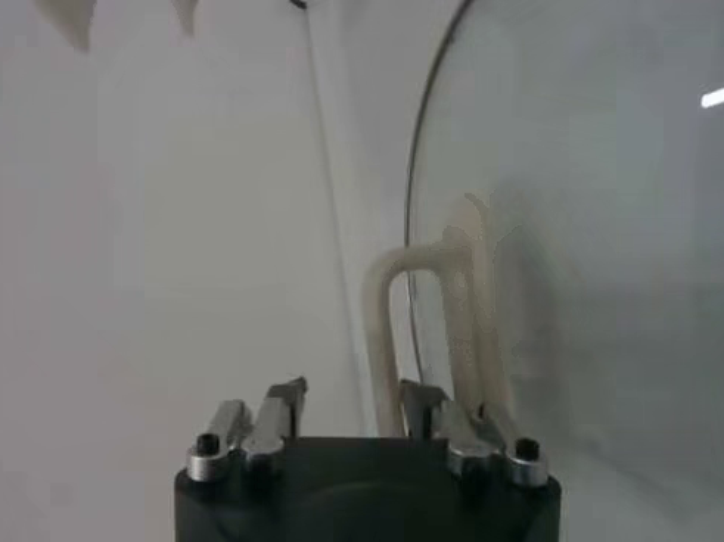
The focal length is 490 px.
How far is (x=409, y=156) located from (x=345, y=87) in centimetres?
16.7

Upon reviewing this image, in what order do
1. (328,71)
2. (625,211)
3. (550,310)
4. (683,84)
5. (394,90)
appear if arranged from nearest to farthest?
(683,84) → (625,211) → (550,310) → (394,90) → (328,71)

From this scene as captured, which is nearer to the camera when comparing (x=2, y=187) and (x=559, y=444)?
(x=559, y=444)

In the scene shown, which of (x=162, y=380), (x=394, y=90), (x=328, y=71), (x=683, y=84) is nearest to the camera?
(x=683, y=84)

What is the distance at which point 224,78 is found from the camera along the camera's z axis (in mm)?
566

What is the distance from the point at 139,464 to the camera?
0.531m

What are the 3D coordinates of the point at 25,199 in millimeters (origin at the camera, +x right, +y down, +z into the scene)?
(-380, -81, 523)

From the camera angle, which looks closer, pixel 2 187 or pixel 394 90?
pixel 394 90

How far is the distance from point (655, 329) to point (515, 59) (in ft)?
0.371

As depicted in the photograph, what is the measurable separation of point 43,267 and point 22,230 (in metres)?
0.048

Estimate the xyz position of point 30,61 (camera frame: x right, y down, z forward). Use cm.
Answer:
(-38.0, -24.0, 53.0)

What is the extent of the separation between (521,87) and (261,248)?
0.416m

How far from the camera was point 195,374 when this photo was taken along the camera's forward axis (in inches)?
21.48

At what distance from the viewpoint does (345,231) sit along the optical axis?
0.530m

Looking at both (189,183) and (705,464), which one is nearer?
(705,464)

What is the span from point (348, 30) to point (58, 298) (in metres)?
0.422

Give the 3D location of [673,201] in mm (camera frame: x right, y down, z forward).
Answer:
(86, -19, 138)

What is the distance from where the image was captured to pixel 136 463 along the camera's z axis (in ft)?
1.741

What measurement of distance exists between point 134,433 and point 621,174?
1.804 feet

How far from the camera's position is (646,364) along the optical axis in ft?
0.508

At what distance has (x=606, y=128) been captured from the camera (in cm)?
15.6

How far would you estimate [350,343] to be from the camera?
57.6 cm

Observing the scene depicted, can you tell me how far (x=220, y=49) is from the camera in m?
0.566
